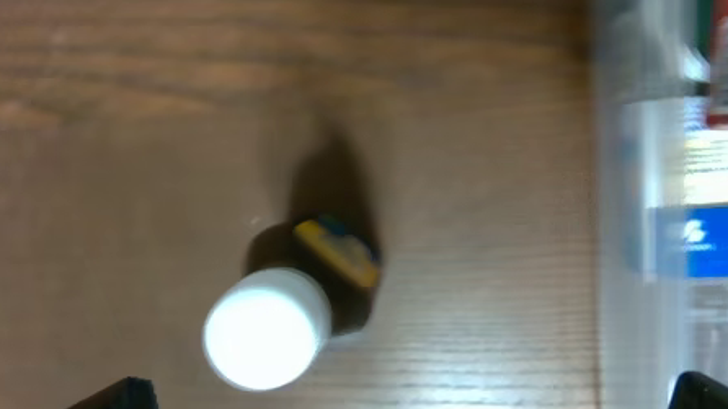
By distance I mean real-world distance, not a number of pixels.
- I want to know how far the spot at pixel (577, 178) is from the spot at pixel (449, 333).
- 0.093 m
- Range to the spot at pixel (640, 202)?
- 0.205 m
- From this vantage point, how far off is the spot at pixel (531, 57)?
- 0.232 m
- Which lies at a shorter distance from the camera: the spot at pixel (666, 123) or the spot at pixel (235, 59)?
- the spot at pixel (666, 123)
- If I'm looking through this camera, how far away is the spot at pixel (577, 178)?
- 0.234 m
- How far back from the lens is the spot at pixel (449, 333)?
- 0.249 m
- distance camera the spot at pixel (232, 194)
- 0.256 m
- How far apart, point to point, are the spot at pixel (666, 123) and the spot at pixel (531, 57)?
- 0.065 m
